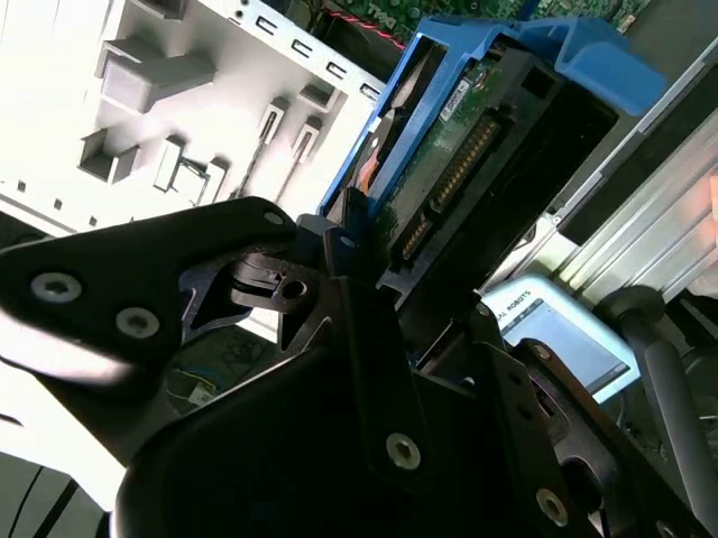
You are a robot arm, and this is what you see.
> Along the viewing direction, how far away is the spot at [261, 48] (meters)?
0.395
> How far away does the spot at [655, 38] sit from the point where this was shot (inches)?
14.8
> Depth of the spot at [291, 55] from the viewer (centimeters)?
24.6
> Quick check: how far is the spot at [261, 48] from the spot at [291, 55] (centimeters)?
17.5
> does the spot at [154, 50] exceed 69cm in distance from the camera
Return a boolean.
False
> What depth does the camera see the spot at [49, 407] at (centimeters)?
6.5
